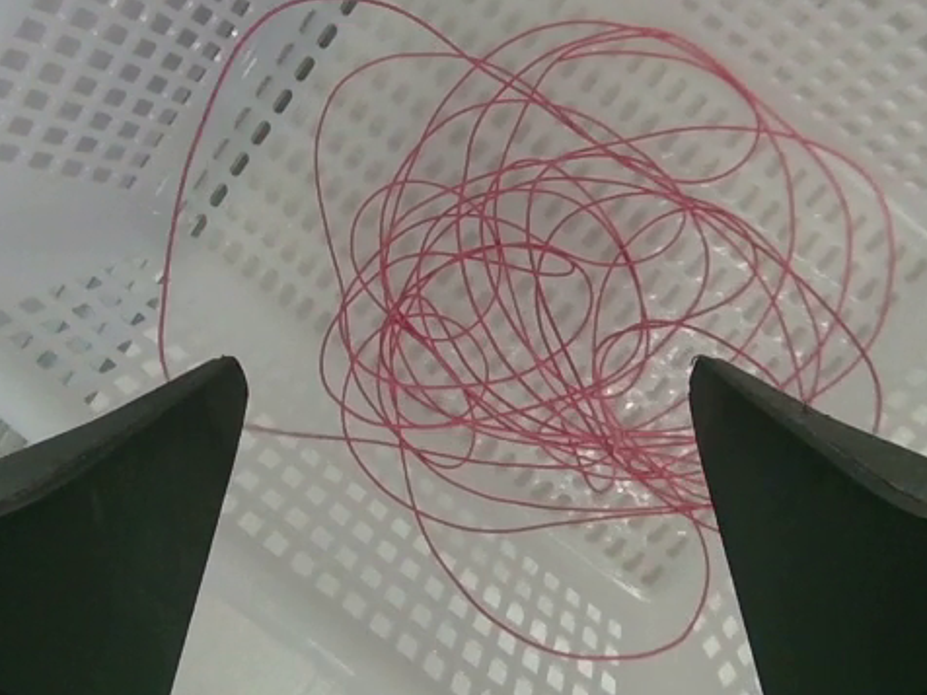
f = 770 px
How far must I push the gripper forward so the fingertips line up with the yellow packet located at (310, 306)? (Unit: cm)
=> not in this picture
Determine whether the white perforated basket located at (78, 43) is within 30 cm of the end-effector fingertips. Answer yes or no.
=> yes
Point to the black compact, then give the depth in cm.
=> not in this picture
